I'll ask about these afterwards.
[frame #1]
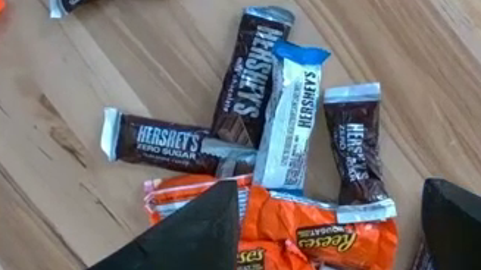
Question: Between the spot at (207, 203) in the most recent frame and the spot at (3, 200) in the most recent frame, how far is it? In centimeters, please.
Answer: 25.6

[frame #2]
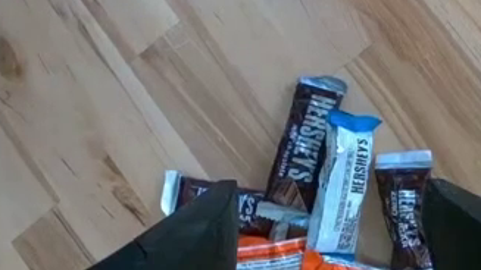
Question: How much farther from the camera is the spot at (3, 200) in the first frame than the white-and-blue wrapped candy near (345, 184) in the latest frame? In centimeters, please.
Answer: 4.7

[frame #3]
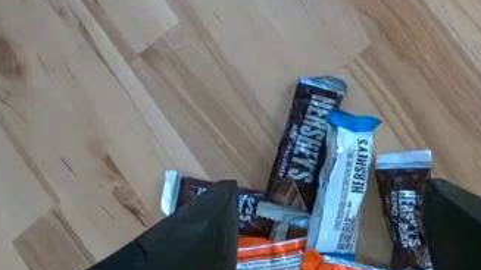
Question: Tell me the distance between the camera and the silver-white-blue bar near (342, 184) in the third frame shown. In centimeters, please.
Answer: 26.0

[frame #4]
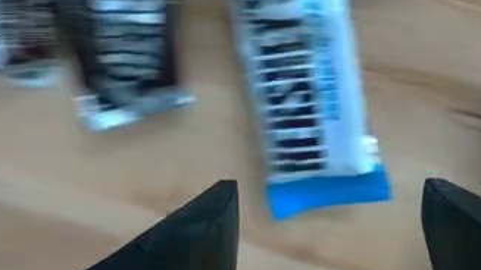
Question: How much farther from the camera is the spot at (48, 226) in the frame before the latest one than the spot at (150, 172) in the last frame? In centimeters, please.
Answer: 17.6

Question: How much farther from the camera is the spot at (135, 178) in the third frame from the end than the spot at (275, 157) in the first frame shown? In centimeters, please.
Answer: 5.3

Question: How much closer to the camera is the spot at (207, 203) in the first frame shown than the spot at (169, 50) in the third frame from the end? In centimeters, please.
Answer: 21.5

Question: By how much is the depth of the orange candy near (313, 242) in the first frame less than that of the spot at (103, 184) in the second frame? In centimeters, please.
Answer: 6.1

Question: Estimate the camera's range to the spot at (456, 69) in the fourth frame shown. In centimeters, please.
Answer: 13.1

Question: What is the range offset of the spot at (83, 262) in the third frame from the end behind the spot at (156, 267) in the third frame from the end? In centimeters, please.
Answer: 25.0

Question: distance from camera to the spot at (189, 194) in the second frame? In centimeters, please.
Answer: 29.1

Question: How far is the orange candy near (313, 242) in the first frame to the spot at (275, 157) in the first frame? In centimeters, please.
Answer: 5.0

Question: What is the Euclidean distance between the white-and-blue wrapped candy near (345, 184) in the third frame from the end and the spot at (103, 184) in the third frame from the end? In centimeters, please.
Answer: 15.4

